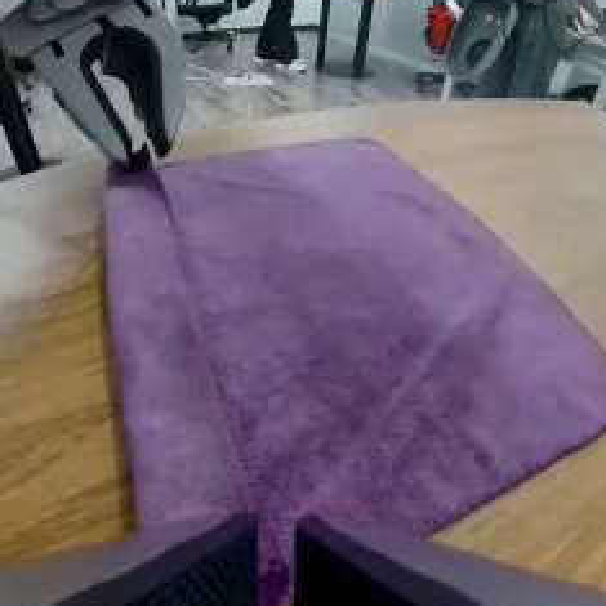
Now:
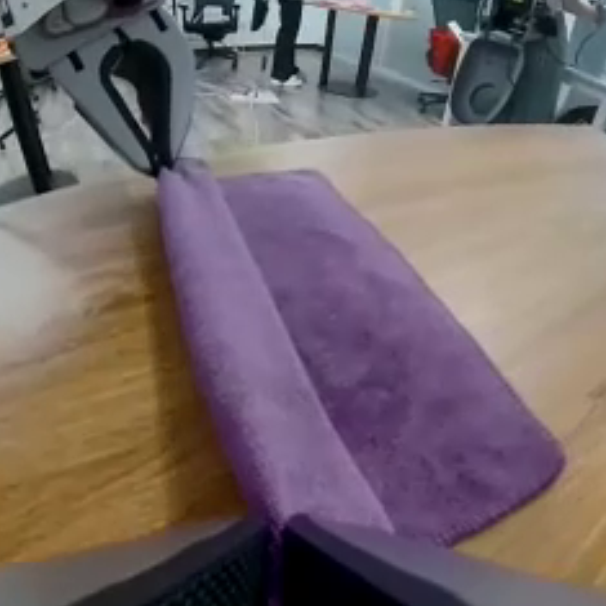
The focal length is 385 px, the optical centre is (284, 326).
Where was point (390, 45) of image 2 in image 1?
[387, 24]
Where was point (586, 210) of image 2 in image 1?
[562, 189]
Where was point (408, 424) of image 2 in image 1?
[272, 454]
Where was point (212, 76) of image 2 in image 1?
[207, 59]
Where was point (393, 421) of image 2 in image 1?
[254, 450]
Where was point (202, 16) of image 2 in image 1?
out of view
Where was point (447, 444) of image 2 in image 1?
[316, 482]
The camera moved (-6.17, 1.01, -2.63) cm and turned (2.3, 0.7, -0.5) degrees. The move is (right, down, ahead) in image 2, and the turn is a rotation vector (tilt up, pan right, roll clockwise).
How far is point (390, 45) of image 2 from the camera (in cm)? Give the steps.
Match in image 1: (387, 24)
Lens distortion: too large to triangulate
Depth by eye ≈ 352.6 cm
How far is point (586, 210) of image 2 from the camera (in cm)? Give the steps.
Match in image 1: (562, 189)
Lens distortion: too large to triangulate
Depth by eye ≈ 33.5 cm
